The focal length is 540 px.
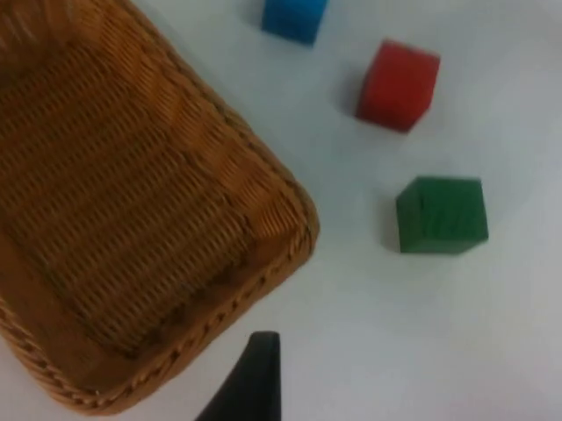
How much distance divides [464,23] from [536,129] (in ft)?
0.398

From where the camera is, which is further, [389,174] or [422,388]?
[389,174]

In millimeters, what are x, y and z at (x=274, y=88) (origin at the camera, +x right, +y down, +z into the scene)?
(-9, -113, 458)

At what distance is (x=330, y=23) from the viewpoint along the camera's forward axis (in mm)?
489

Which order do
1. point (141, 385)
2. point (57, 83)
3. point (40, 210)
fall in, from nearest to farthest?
point (141, 385), point (40, 210), point (57, 83)

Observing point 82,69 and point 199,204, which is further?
point 82,69

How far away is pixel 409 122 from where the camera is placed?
0.442 metres

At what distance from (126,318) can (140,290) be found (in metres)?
0.021

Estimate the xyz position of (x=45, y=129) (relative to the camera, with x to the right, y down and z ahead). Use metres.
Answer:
(-0.179, -0.068, 0.406)

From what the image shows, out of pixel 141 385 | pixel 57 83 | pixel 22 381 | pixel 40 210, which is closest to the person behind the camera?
pixel 141 385

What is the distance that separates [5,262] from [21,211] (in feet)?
0.160

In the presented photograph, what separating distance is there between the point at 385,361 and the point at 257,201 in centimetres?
15.0

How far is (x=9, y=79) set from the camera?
0.415 metres

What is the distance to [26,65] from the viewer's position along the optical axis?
1.380 ft

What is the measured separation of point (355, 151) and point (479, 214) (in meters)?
0.114

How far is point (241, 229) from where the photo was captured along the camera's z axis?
15.72 inches

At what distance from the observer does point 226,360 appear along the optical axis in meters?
0.380

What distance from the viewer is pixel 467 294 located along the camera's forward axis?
420 millimetres

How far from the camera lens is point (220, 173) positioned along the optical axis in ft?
1.307

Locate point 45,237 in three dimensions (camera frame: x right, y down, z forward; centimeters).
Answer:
(-16.7, 1.2, 37.9)

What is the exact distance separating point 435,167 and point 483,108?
7.7cm

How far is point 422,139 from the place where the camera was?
461 millimetres

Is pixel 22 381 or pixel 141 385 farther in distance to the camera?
pixel 22 381
